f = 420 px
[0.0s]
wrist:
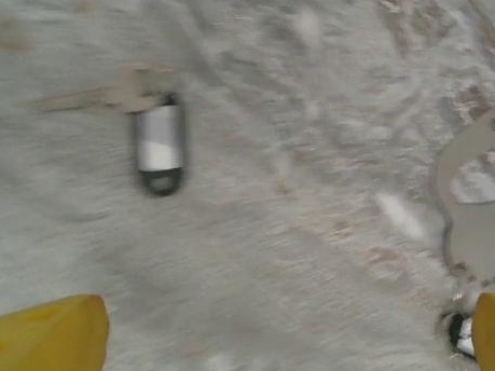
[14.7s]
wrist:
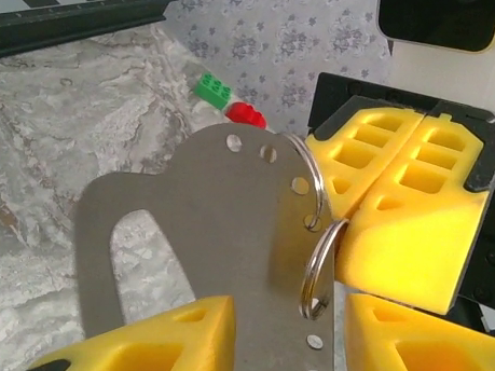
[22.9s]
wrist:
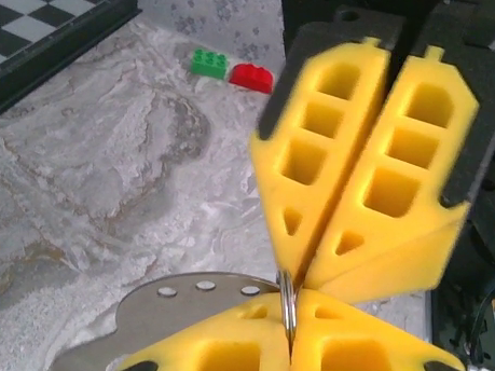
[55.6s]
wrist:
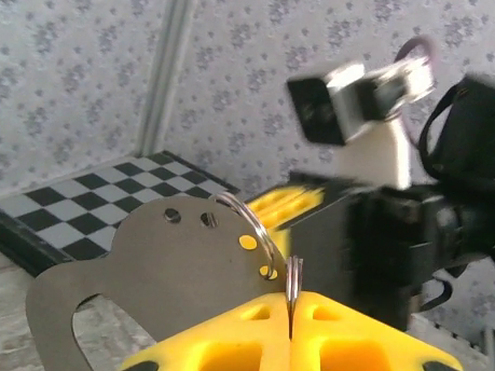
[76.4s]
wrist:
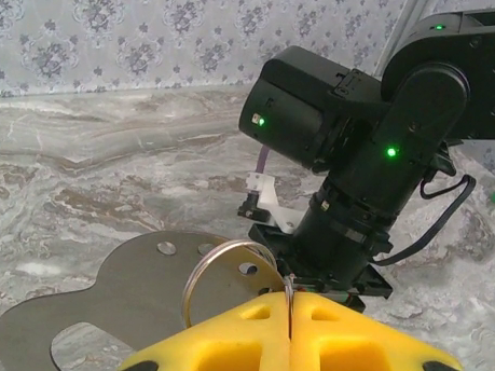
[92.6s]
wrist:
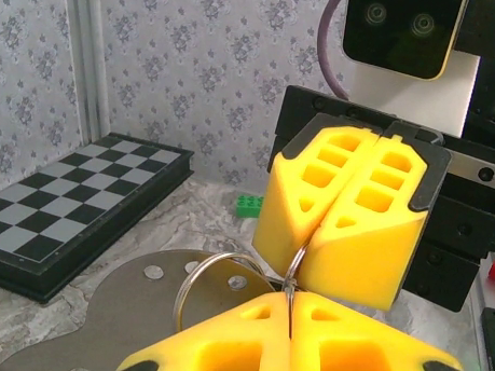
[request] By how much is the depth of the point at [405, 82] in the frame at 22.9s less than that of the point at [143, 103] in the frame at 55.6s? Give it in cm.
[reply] 76.7 cm
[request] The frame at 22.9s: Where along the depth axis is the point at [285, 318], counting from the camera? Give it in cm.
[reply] 7.8 cm
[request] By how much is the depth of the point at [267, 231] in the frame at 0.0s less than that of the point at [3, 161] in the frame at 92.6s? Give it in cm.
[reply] 52.8 cm
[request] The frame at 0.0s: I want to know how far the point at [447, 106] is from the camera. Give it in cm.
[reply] 23.4 cm
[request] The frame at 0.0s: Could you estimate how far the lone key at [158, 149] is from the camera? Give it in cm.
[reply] 19.3 cm
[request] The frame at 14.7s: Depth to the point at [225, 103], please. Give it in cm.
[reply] 60.2 cm
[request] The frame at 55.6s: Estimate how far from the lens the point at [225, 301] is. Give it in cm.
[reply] 10.3 cm
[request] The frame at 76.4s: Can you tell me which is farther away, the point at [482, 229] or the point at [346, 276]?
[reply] the point at [482, 229]
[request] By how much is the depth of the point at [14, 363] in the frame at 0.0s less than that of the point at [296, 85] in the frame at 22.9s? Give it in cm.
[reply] 3.9 cm
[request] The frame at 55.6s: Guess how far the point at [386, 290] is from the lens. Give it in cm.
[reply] 20.3 cm
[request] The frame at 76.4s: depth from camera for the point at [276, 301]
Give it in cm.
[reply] 8.5 cm
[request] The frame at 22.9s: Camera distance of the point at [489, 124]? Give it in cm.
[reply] 8.8 cm
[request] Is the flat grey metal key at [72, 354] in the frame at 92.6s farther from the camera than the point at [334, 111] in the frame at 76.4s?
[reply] yep
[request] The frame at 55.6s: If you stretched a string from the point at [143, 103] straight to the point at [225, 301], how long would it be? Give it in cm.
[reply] 81.1 cm
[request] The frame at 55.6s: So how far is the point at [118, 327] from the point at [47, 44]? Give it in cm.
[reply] 40.6 cm
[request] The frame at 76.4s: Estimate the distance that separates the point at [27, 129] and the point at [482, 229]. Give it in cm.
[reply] 58.9 cm
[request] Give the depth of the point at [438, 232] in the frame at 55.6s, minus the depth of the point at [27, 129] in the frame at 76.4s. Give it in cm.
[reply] -26.6 cm
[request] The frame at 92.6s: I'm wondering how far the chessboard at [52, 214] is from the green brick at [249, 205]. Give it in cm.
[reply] 28.1 cm
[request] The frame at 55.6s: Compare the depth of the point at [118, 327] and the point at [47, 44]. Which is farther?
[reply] the point at [47, 44]
